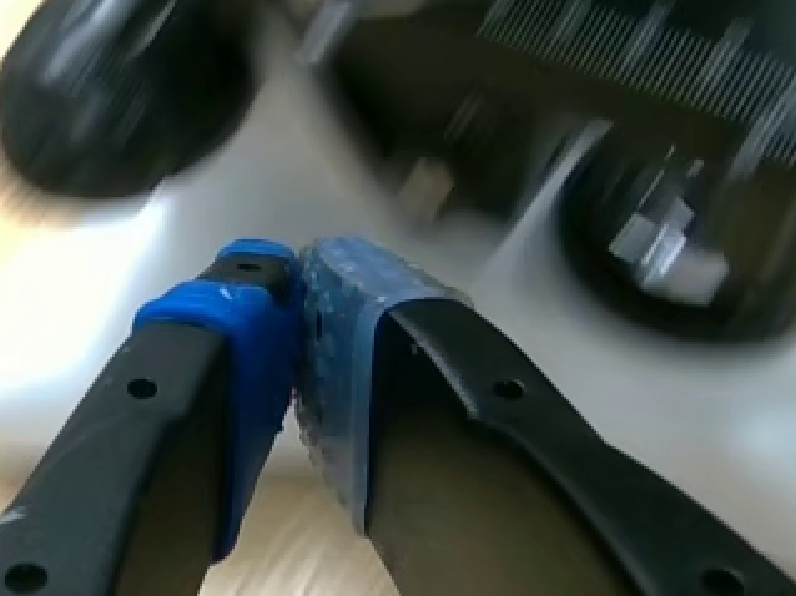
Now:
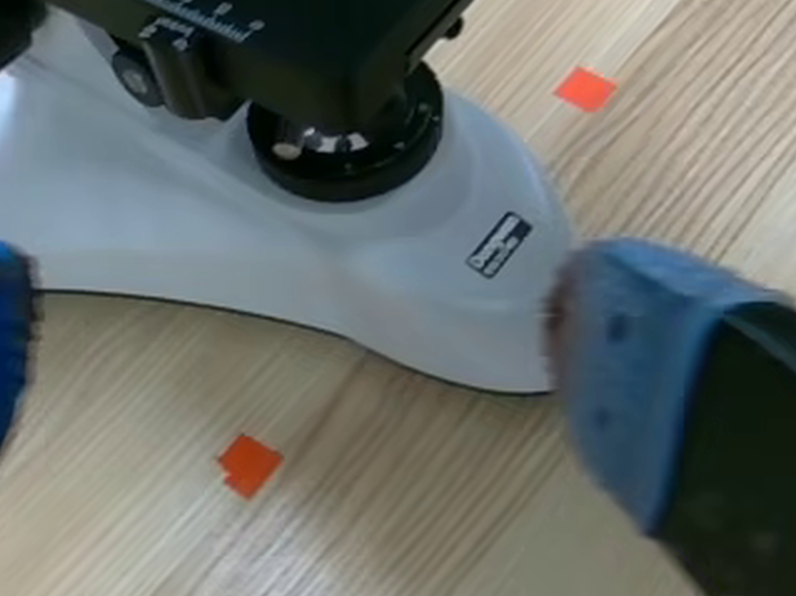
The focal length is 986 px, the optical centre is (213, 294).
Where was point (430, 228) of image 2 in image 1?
out of view
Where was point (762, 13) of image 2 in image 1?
out of view
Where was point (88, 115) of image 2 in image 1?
[287, 226]
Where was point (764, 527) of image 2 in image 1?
on the gripper
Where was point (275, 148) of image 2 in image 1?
[608, 278]
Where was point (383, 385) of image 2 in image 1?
hidden
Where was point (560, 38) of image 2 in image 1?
out of view
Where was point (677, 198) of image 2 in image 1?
out of view
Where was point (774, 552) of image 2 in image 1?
on the gripper
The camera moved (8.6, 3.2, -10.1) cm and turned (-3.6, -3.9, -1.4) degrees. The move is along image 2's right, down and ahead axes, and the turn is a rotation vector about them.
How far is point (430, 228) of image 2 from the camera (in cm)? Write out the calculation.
In image 1: out of view, so can't triangulate
Depth by eye: about 31.4 cm
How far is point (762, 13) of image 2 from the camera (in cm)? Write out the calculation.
In image 1: out of view, so can't triangulate
Depth by eye: about 41.0 cm
